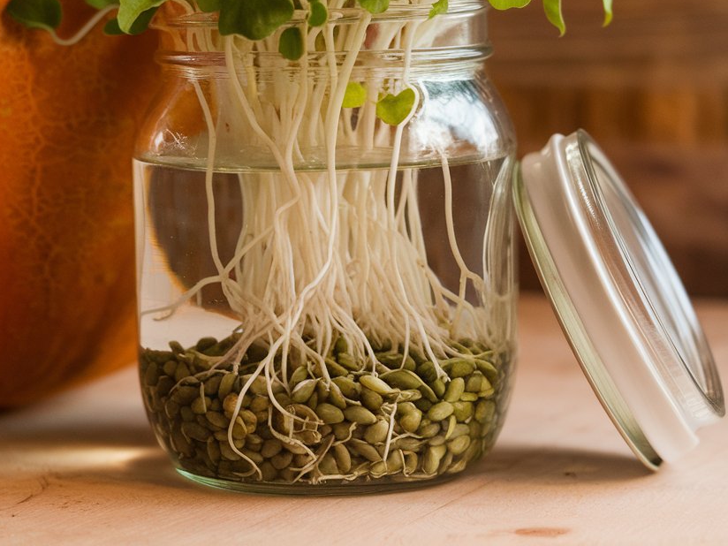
From one end to the other, the pile of seeds at jar bottom is roughly 0.08 m.
Edge to edge, the glass jar spans 0.09 m.
Straight-line distance, the pile of seeds at jar bottom at <322, 414> to the glass jar lid at <618, 299>: 0.07 m.
Measured end to end, the glass jar lid is approximately 0.08 m.
